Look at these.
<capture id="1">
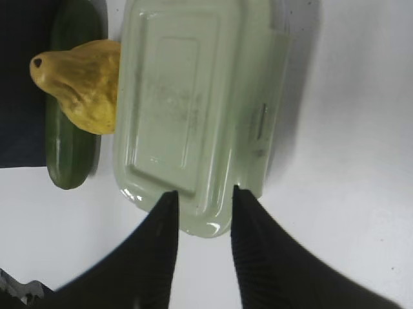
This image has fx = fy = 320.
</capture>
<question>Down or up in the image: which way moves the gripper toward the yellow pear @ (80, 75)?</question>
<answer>up</answer>
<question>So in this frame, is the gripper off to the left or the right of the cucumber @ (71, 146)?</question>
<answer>right</answer>
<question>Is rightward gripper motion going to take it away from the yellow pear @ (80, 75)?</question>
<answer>yes</answer>
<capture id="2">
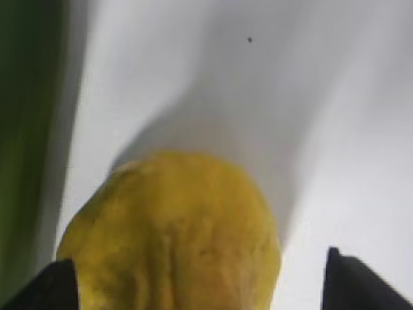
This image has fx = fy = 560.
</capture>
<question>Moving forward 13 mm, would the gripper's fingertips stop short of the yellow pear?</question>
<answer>yes</answer>
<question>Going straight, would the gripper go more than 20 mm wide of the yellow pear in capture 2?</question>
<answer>no</answer>
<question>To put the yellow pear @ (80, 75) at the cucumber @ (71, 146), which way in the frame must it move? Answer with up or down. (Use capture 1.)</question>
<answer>down</answer>
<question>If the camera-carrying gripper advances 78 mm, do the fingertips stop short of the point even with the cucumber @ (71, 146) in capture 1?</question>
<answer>yes</answer>
